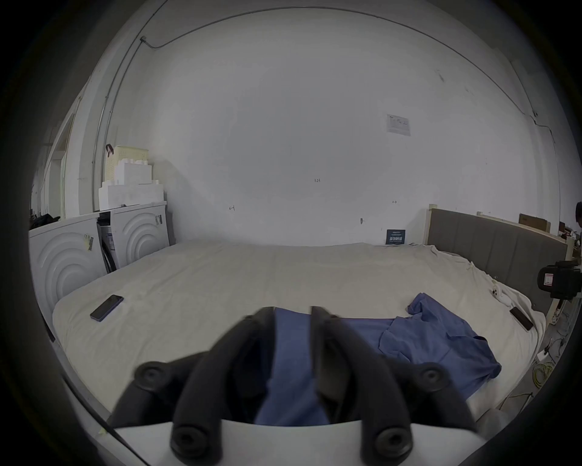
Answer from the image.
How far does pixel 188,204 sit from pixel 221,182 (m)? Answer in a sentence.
Pixel 221,182 and pixel 188,204 sit about 0.376 m from each other.
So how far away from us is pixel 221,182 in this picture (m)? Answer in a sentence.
From where the picture was taken, pixel 221,182 is about 1.232 m away.
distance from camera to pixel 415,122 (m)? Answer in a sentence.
Looking through the camera, pixel 415,122 is about 0.984 m away.
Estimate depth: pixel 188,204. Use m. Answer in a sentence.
Pixel 188,204 lies at roughly 1.291 m from the camera.
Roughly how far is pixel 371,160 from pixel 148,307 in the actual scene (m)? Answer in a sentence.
From pixel 371,160 to pixel 148,307 it is 1.506 m.
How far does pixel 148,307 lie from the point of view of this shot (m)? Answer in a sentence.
Looking through the camera, pixel 148,307 is about 0.413 m away.
